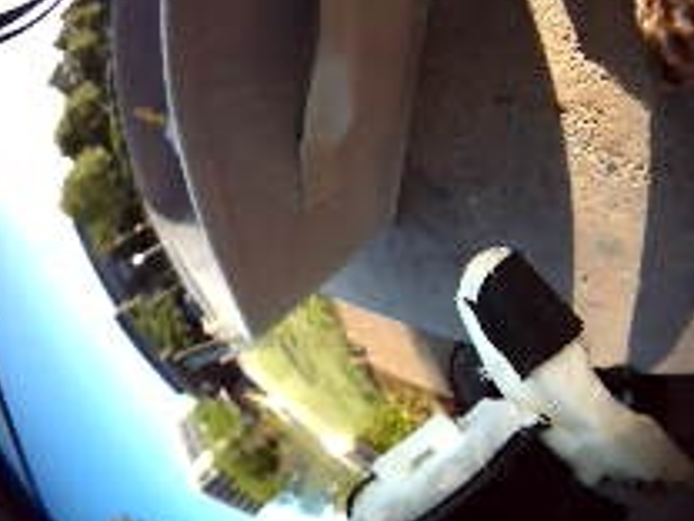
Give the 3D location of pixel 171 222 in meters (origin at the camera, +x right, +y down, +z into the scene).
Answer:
(-0.199, -0.034, 0.260)

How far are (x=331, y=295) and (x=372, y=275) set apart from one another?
144 mm

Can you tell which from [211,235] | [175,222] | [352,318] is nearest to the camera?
[211,235]

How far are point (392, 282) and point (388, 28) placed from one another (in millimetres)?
267

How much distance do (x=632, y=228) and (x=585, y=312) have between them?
94 mm

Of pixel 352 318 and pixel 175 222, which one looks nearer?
pixel 175 222

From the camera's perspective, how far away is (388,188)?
0.20 metres

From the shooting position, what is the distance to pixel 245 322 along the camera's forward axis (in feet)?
0.44

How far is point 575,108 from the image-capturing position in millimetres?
90

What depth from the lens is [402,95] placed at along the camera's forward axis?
14.1cm

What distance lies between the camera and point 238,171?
8.5cm

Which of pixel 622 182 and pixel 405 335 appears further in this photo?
pixel 405 335

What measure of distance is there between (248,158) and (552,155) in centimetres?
17.0

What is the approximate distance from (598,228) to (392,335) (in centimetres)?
153.6

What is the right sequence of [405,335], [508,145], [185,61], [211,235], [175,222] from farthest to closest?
[405,335] → [175,222] → [508,145] → [211,235] → [185,61]

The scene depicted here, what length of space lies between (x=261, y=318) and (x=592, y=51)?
0.24m

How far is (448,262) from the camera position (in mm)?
234

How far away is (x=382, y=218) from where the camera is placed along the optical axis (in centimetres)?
21.8

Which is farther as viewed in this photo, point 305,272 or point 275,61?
point 305,272

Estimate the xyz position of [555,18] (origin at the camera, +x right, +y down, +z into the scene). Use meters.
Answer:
(0.109, -0.129, 0.065)

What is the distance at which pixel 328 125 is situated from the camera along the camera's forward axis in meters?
0.09

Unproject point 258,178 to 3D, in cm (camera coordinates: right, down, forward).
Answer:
(-3.5, -3.0, 9.4)

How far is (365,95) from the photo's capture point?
0.379 ft
